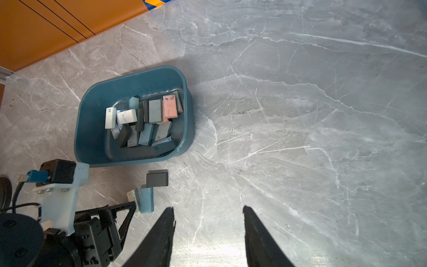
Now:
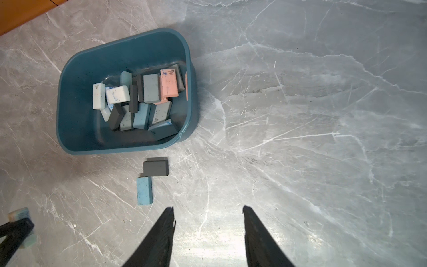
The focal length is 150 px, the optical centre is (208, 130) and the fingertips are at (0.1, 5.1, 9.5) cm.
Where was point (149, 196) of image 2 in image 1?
[150, 205]
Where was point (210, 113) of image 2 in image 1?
[204, 131]
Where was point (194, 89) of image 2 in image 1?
[190, 111]
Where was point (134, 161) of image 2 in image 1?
[138, 174]
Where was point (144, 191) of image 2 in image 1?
[146, 200]
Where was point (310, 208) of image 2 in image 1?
[289, 212]
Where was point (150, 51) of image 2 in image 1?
[154, 81]
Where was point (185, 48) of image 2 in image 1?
[183, 80]
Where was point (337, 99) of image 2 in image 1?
[306, 119]
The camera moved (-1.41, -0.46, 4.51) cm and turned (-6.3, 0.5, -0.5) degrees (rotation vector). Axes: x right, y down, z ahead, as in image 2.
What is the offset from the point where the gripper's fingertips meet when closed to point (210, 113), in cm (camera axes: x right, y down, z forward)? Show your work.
Match in image 1: (204, 131)
Lens distortion: small
Corrected for the turn = (204, 131) rotated by (6.3, -0.5, 0.5) degrees = (203, 114)
Shift in x = 203 - 210 = -7 px, too small to triangulate
Depth by eye ≈ 25.6 cm
Right of the camera ≈ 0.3 cm
Down from the camera ≈ -2.7 cm
Offset = (right, down, depth) - fingertips = (0.3, -2.7, 25.6) - (0.1, 5.1, 9.5) = (0.2, -7.8, 16.1) cm
Between the fingers? no
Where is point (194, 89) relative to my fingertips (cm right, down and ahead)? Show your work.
Match in image 1: (190, 111)
Lens distortion: small
Corrected for the turn = (190, 111) rotated by (6.3, -0.5, 0.5) degrees = (189, 94)
Shift in x = 189 - 194 = -5 px, too small to triangulate
Depth by eye ≈ 22.3 cm
Right of the camera ≈ -2.1 cm
Down from the camera ≈ -5.7 cm
Offset = (right, down, depth) - fingertips = (-2.1, -5.7, 22.3) - (0.1, 5.1, 9.5) = (-2.2, -10.8, 12.8) cm
Between the fingers? no
